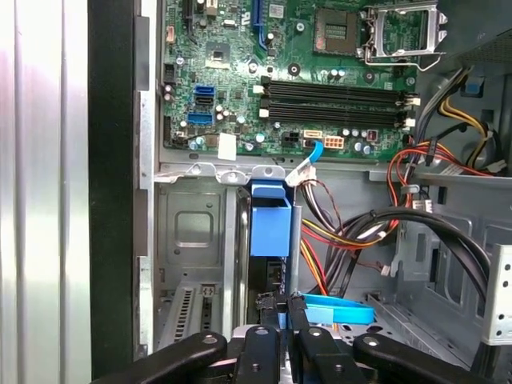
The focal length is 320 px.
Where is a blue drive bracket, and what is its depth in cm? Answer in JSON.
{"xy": [270, 219], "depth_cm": 16.7}
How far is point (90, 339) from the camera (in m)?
0.145
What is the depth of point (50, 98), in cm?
29.3
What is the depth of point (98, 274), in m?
0.142
